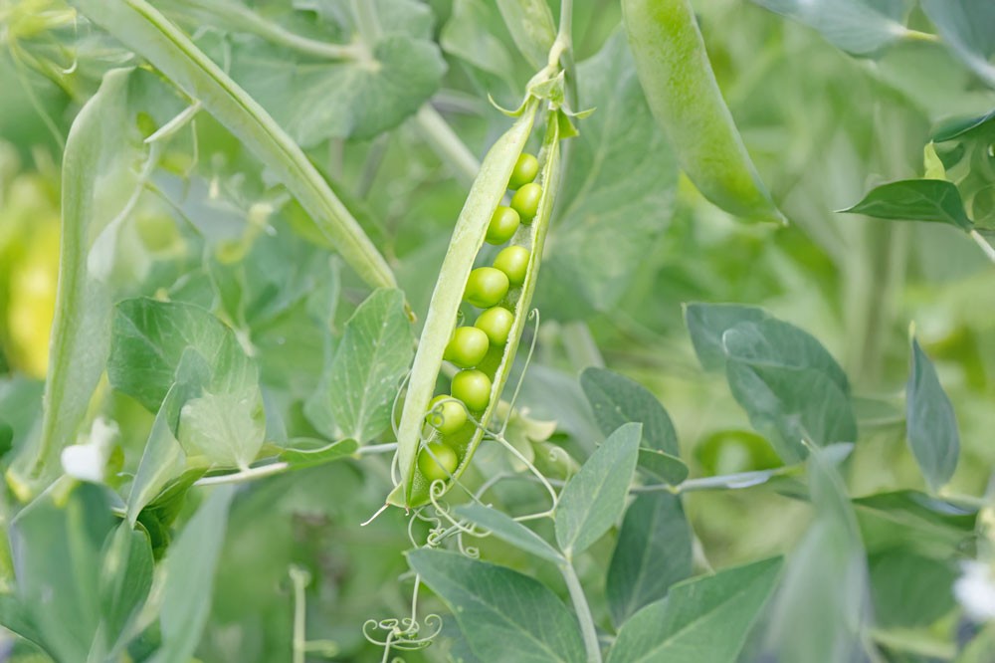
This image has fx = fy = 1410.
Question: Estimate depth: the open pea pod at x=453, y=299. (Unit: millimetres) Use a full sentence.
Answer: The estimated depth of the open pea pod at x=453, y=299 from the camera is 272 millimetres.

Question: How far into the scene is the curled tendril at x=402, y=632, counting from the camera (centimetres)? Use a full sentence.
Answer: The curled tendril at x=402, y=632 sits 29.0 centimetres from the camera.

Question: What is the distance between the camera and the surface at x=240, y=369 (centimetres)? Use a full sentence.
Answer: From where the picture was taken, the surface at x=240, y=369 is about 29.0 centimetres away.

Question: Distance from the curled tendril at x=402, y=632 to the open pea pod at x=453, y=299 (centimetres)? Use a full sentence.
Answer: distance from the open pea pod at x=453, y=299 to the curled tendril at x=402, y=632 is roughly 7.1 centimetres

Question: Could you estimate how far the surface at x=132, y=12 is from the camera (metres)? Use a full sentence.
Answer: The range from the camera to the surface at x=132, y=12 is 0.287 metres.

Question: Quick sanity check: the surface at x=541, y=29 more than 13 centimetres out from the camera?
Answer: yes

